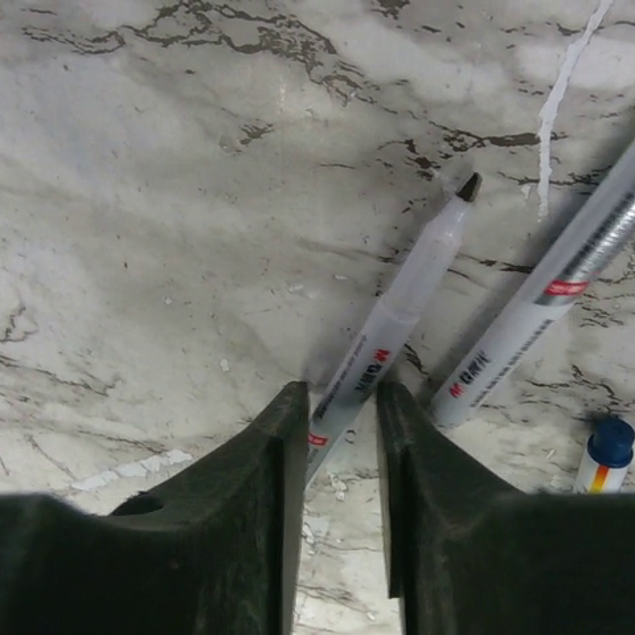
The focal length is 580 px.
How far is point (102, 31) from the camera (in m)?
0.108
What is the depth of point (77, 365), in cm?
17.0
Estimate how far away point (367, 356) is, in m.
0.134
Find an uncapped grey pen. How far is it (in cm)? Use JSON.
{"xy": [408, 298], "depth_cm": 12.2}
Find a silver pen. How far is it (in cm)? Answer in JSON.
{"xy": [613, 217], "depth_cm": 10.1}
